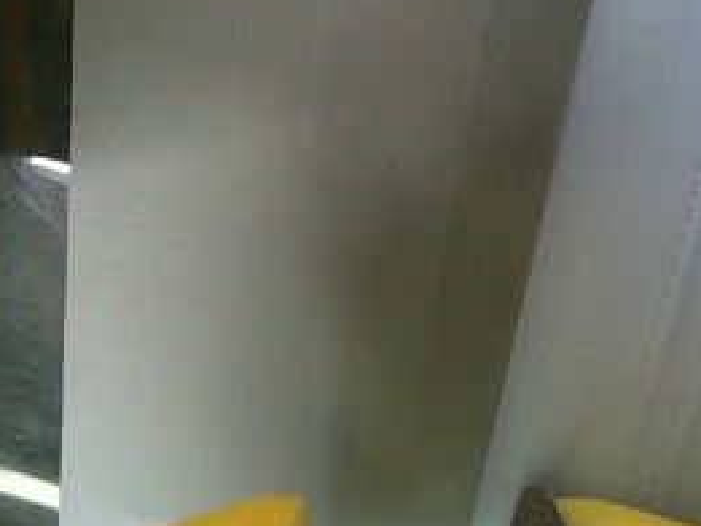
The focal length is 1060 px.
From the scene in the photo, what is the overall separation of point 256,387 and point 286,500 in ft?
0.036

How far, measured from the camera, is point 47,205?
0.315 ft

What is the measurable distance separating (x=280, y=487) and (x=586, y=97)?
0.046 metres

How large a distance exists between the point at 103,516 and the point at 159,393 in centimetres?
1.7

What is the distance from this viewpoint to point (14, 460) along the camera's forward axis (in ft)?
0.361

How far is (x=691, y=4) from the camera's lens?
6.9 cm

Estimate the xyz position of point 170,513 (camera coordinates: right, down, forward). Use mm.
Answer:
(-17, 24, 105)

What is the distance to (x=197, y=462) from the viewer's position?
0.101 metres

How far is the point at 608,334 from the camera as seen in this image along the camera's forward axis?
81 mm

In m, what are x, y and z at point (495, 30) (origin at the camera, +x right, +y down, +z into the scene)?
(0.010, -0.017, 0.075)

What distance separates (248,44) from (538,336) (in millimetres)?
32

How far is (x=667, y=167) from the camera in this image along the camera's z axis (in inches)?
2.91

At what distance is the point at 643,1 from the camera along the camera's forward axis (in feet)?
0.230

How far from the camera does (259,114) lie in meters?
0.084

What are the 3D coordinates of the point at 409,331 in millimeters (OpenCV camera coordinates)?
(5, 5, 87)

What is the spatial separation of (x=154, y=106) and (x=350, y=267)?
0.069 ft

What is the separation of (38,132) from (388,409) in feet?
0.127

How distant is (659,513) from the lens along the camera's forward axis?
0.282ft
